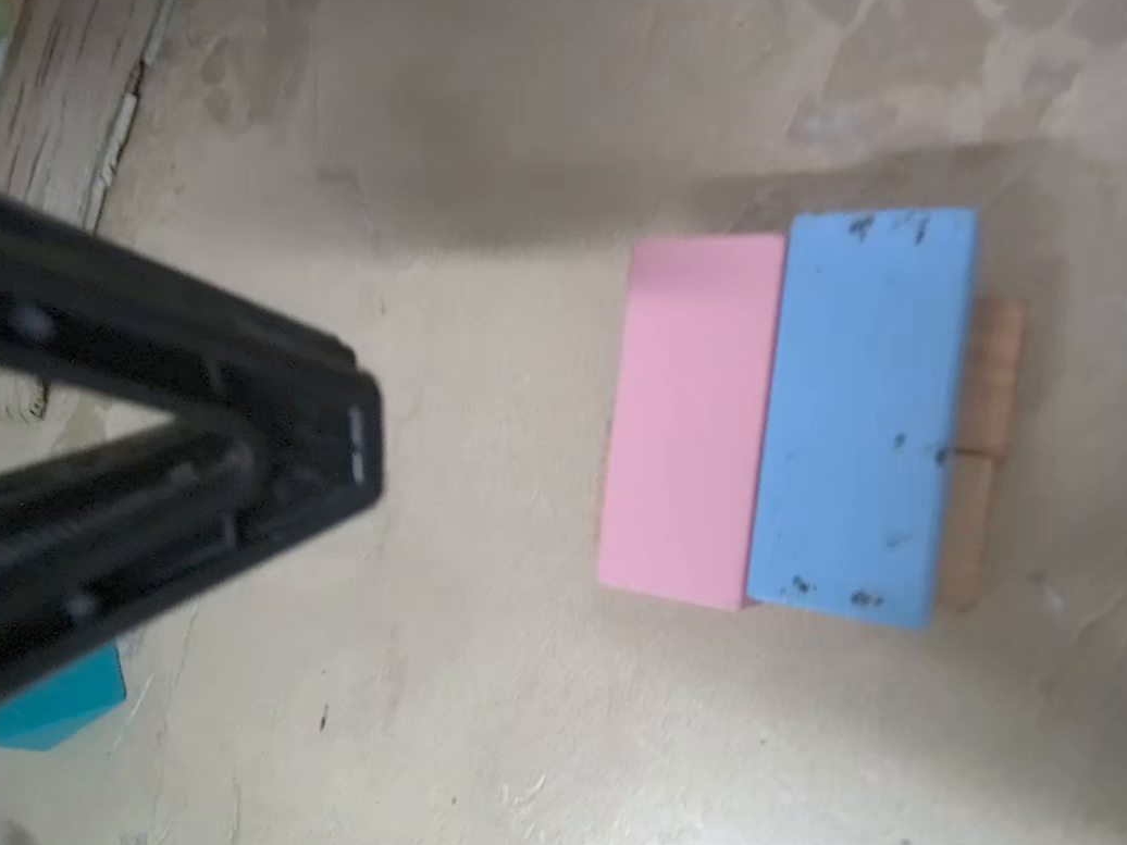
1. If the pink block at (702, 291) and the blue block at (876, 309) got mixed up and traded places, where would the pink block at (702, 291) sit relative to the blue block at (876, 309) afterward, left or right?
right
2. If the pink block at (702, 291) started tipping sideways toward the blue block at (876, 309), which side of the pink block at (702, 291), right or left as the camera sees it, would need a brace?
right
